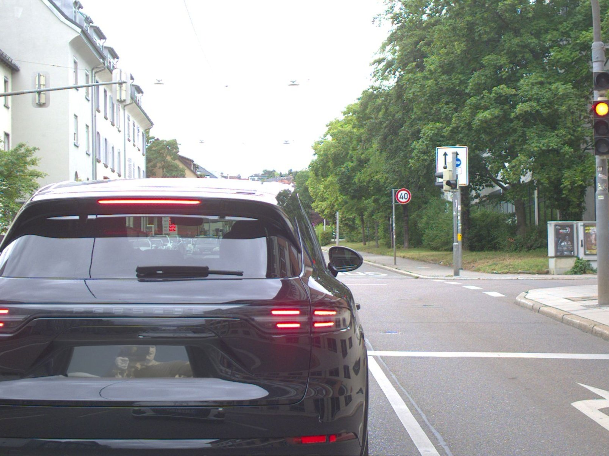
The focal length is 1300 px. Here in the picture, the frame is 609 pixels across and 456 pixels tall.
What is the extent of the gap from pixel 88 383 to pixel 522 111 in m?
38.1

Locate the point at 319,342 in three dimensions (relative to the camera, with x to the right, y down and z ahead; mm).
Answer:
(62, 476, 5436)

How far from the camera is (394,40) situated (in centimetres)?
6079

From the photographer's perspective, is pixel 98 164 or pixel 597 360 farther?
pixel 98 164

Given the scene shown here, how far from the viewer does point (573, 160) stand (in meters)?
41.4

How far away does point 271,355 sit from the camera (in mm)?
5400

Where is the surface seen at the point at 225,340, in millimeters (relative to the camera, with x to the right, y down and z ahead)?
(-330, 468, 5455)

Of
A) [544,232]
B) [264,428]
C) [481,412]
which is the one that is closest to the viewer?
[264,428]

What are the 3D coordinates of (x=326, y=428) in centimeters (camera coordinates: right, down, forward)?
(9, 82, 535)

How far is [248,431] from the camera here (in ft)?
17.2

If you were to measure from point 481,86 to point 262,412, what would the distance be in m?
37.6

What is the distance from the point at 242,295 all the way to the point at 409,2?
50.7m

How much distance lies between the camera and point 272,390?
5334mm

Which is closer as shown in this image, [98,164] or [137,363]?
[137,363]

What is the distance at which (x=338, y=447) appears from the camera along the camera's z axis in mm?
5437

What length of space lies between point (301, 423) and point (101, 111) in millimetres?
72284

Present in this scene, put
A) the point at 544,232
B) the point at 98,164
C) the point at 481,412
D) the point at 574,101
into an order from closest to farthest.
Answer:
1. the point at 481,412
2. the point at 574,101
3. the point at 544,232
4. the point at 98,164

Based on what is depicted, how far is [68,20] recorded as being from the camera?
68.4 meters

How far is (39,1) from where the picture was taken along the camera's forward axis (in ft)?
225

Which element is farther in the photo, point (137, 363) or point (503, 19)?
point (503, 19)

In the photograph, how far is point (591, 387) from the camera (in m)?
11.6

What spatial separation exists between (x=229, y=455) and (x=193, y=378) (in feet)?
1.14

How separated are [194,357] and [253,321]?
30cm
